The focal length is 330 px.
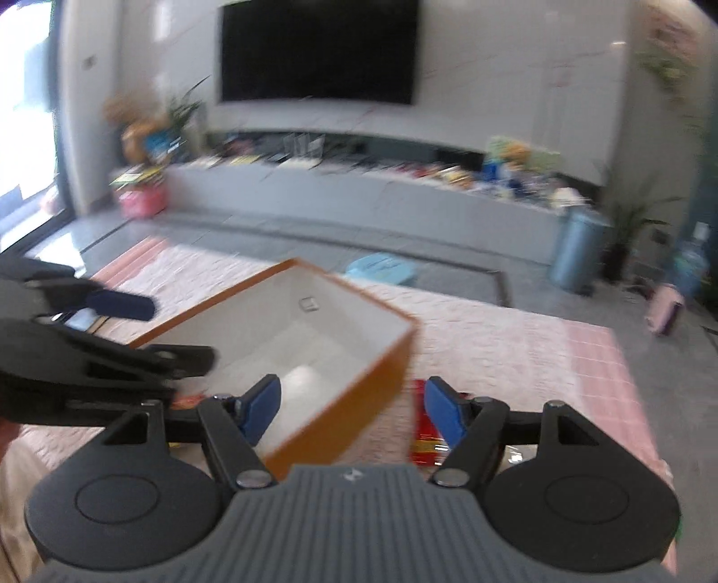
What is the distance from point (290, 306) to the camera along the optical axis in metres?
0.504

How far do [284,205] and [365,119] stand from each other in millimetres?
673

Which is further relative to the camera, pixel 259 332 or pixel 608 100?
pixel 608 100

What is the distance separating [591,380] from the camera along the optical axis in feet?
1.468

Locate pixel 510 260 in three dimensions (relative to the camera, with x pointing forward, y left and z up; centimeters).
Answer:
(163.8, -82.8, 22.0)

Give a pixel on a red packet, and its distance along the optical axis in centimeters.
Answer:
(424,430), 36.7 centimeters

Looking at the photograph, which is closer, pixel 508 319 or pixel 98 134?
pixel 508 319

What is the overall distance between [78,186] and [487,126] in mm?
2853

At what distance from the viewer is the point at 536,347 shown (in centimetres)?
51.2

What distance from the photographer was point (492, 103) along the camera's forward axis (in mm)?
1452

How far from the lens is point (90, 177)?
1.892m

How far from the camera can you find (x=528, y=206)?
58.69 inches

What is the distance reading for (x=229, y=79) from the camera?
5.172 feet

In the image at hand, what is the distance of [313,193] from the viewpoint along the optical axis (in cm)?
175.5

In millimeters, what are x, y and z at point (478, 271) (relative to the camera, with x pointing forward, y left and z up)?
(1524, -591, 146)

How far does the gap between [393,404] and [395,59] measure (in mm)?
1651

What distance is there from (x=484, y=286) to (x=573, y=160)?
3.254ft

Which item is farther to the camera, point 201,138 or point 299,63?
point 201,138
